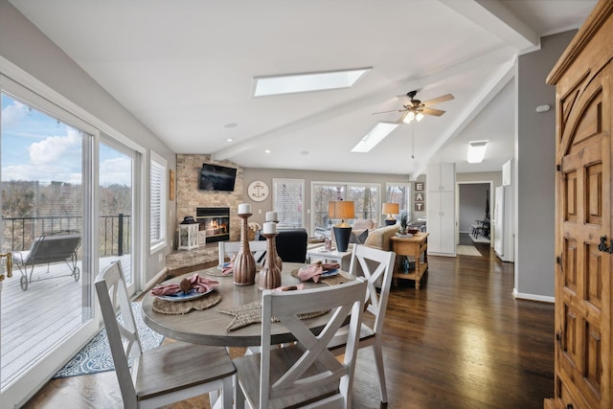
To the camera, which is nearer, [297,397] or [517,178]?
[297,397]

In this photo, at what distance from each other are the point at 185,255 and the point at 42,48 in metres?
4.00

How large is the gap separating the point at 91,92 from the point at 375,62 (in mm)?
2866

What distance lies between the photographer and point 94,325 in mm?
2568

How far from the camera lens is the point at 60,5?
1.64 meters

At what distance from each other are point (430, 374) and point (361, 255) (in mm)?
957

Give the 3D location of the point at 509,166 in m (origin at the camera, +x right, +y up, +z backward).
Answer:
(4.25, 0.80, -5.83)

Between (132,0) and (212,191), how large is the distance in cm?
493

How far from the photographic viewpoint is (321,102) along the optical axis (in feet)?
13.8

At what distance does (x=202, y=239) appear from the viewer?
19.8ft

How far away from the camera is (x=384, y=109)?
4.95m

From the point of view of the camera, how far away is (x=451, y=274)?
188 inches

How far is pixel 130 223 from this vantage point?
370cm

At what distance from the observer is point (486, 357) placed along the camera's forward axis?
7.18 ft

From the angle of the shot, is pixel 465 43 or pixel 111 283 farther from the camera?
pixel 465 43

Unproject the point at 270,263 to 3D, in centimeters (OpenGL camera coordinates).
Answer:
(-19, -32, -150)

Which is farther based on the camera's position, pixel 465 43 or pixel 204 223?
pixel 204 223

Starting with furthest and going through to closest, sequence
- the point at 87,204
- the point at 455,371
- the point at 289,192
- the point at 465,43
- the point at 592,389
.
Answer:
1. the point at 289,192
2. the point at 465,43
3. the point at 87,204
4. the point at 455,371
5. the point at 592,389

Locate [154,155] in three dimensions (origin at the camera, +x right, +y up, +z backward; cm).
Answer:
(-235, 76, -431)

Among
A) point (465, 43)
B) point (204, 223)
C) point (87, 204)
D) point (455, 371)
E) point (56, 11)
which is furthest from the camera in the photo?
point (204, 223)

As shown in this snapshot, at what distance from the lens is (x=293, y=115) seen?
4586 mm

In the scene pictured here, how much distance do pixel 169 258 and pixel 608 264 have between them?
5.48 m

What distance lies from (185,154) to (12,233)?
443 centimetres
